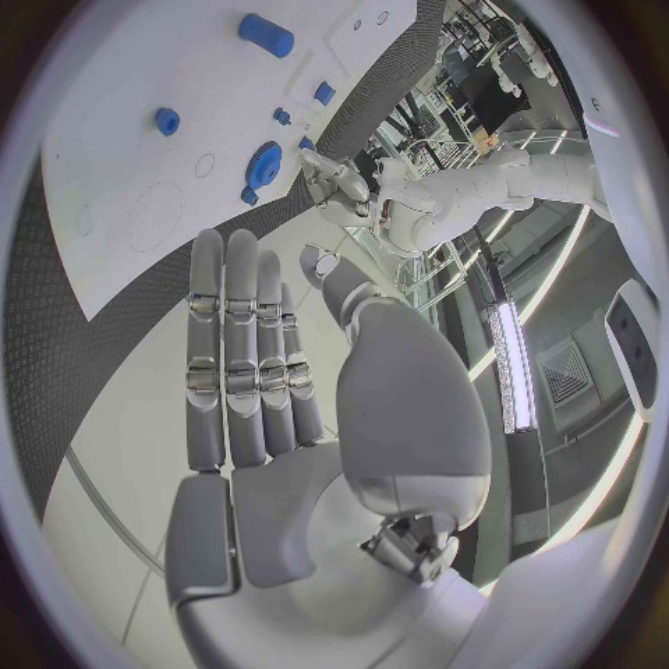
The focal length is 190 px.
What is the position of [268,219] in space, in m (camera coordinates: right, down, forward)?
(-0.144, -0.224, 0.413)

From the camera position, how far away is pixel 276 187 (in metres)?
0.324

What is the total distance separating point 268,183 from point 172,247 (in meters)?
0.155

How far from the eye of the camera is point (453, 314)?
278.9cm

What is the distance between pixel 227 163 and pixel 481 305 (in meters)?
3.235

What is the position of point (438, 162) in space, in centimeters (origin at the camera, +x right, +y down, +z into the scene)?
(48.9, -61.0, 61.3)

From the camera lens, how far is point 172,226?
6.01 inches

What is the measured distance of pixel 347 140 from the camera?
0.420m

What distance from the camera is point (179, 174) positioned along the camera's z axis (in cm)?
11.7

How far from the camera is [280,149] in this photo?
0.217 meters

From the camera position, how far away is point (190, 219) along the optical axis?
174 mm

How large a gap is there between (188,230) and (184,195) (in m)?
0.053

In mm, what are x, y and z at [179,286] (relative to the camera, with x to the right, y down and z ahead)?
(-242, -63, 247)

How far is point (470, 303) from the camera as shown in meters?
2.537

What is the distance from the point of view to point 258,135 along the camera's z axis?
0.564 feet
